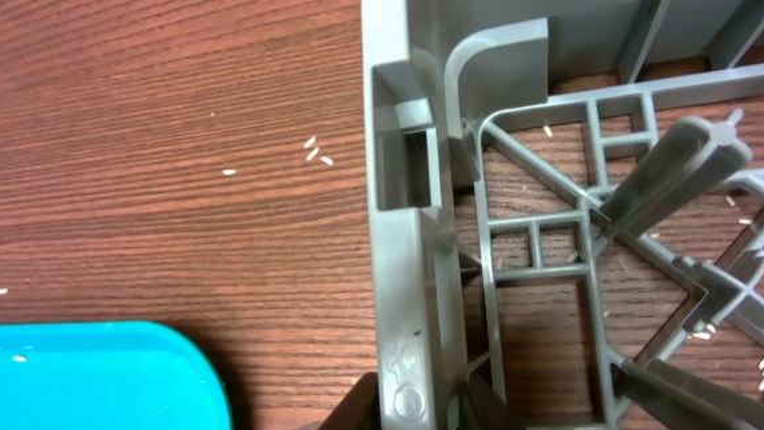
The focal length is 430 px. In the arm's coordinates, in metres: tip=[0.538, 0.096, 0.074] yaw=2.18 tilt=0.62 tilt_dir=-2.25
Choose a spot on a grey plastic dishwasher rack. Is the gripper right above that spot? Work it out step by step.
Grey plastic dishwasher rack: pixel (465, 58)
Going straight down, the gripper lands at: (420, 397)
Offset right in the image ≈ 0.009 m
Offset up in the image ≈ 0.091 m
Image right, in the arm's axes = (cos(yaw), sin(yaw)) = (cos(2.18), sin(2.18)) = (-0.572, 0.820)
Image up, in the arm's axes = (-sin(yaw), cos(yaw)) = (-0.820, -0.572)
Move = offset right × image right + offset up × image up = 0.009 × (-0.572, 0.820) + 0.091 × (-0.820, -0.572) = (-0.080, -0.045) m
Target = tip + move = (0.538, 0.096) + (-0.080, -0.045) = (0.458, 0.051) m
Length of the move = √((-0.080)² + (-0.045)²) = 0.092 m
Lined up (within 0.02 m)? 0.092 ≥ 0.02, so no
